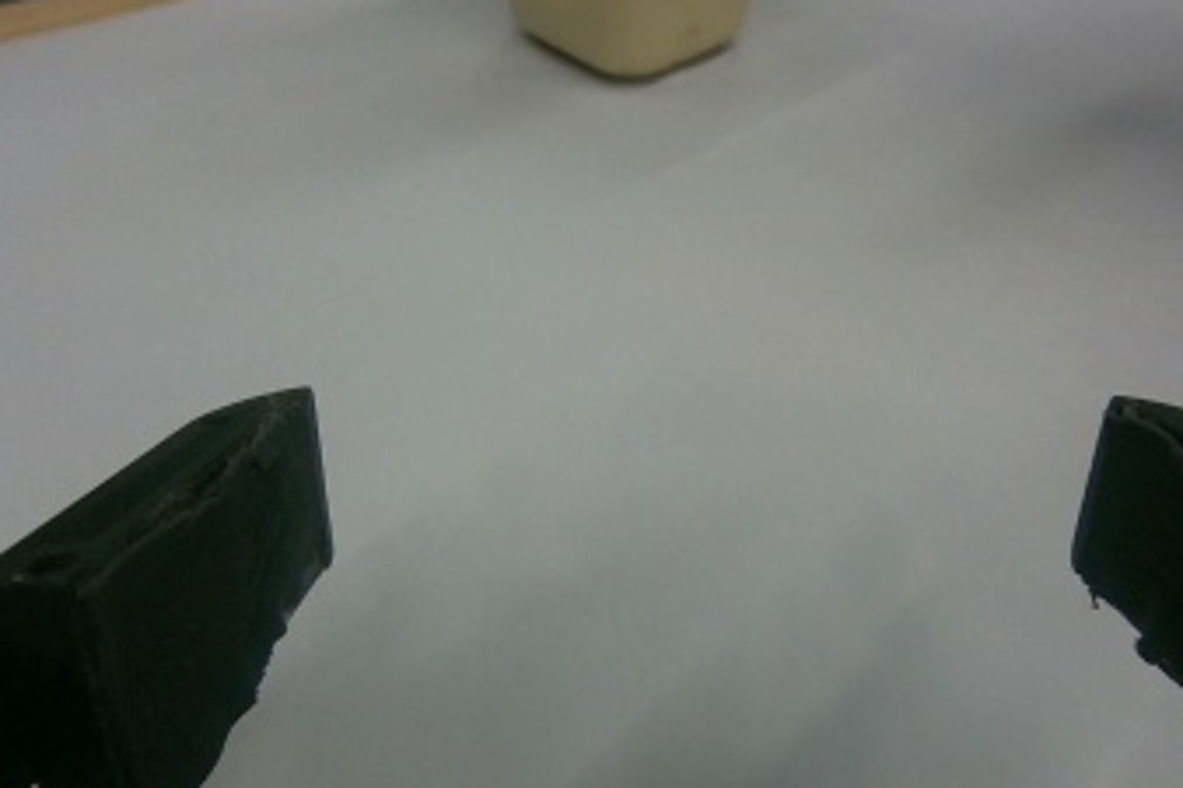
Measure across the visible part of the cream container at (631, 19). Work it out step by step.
Physical size ≈ 9.2 cm
Edge pixels: (519, 26), (740, 26)
Apparent size = 740 − 519 = 221 px
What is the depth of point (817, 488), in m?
0.183
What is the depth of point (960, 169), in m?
0.278
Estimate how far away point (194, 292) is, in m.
0.218
